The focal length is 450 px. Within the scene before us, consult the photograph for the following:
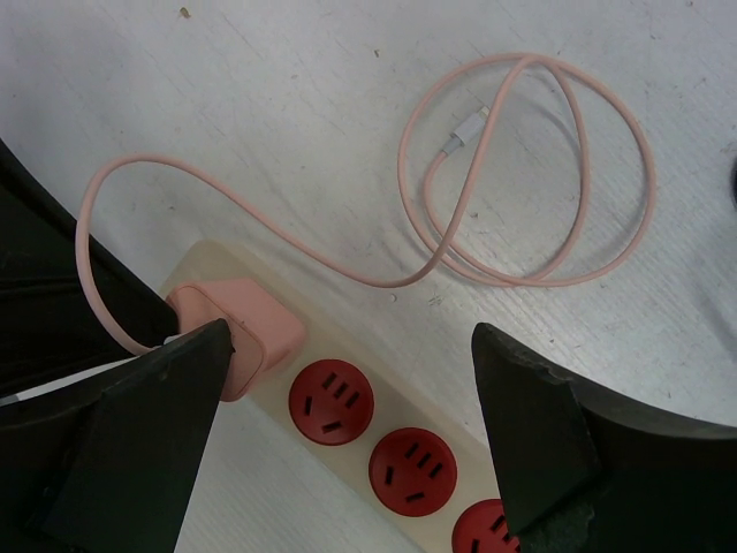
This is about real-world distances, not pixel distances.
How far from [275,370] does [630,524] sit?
13.7cm

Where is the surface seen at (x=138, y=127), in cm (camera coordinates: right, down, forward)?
(-12.3, -8.3, 23.8)

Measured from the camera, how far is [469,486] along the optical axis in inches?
7.38

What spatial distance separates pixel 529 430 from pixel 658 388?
0.481ft

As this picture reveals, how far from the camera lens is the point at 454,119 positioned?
21.9 cm

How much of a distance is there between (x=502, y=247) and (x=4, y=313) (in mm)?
188

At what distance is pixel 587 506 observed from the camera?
7.3 centimetres

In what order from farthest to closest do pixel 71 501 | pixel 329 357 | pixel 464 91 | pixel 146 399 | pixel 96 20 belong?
pixel 96 20
pixel 464 91
pixel 329 357
pixel 146 399
pixel 71 501

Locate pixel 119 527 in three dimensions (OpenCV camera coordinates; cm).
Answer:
(-4.8, 4.7, 8.6)

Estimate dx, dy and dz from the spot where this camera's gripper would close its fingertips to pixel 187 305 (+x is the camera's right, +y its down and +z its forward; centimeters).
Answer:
(-5.6, -0.9, 0.6)

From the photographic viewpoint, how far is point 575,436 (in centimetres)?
7.7

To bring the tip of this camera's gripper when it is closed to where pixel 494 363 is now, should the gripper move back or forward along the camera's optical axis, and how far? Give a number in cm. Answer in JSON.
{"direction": "back", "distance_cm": 2.4}

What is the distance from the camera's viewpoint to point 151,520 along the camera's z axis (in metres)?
0.097

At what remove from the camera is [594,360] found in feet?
0.689

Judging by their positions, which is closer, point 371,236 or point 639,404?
point 639,404

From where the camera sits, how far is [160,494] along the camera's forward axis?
10.1cm

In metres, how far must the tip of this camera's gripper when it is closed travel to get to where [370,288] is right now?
0.075

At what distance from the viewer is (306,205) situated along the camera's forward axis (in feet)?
0.745

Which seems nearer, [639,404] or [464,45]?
[639,404]

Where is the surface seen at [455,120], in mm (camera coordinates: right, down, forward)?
(42, -79, 219)

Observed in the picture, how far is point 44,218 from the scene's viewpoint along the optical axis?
0.114 m

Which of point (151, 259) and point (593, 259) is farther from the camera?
point (151, 259)

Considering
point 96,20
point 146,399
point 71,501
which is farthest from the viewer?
point 96,20

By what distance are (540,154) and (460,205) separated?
0.045 m

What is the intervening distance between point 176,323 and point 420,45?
0.570ft

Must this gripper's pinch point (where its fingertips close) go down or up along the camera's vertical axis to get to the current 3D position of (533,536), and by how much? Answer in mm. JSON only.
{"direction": "down", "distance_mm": 38}

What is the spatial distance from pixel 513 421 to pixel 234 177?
0.601ft
